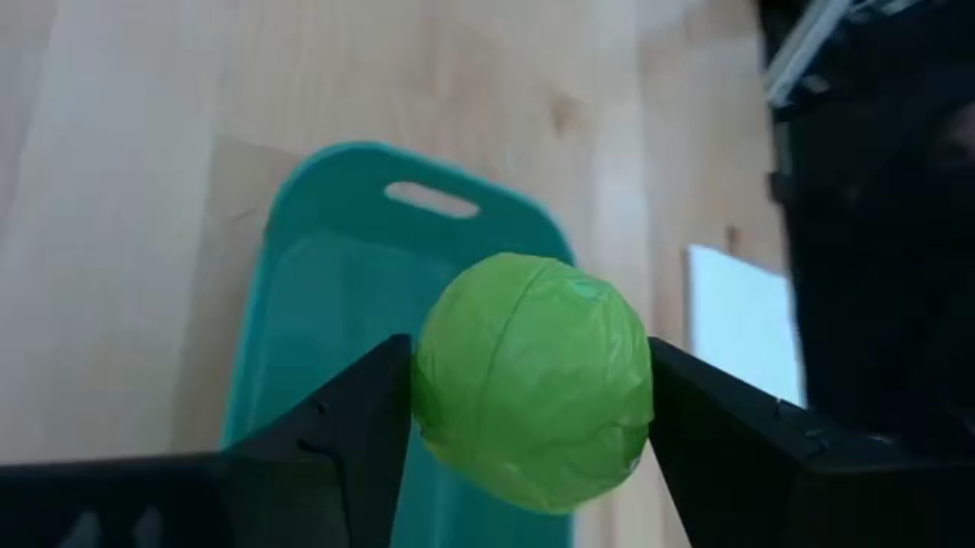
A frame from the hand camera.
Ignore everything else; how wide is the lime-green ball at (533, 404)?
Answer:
45 millimeters
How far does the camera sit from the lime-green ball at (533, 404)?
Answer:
84 millimeters or so.
